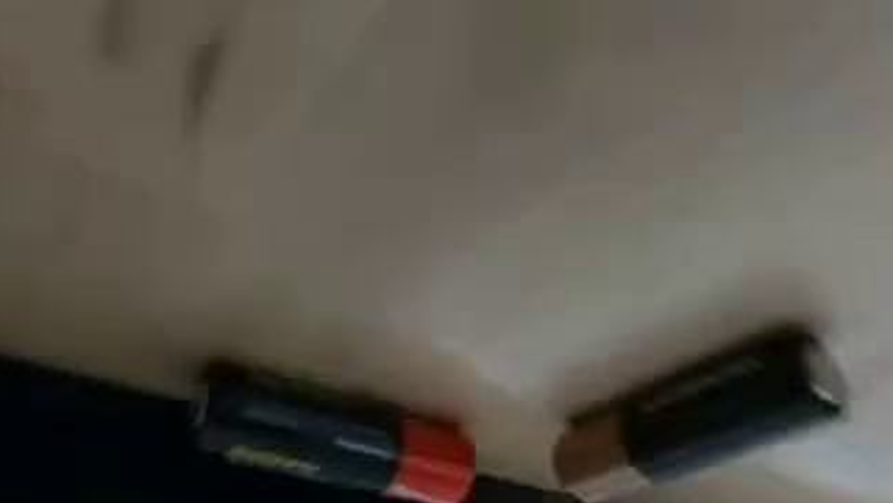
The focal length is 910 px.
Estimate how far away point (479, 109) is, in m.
0.094
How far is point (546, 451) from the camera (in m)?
0.170
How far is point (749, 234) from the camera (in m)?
0.113
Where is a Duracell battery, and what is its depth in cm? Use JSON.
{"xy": [755, 393], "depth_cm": 13.4}
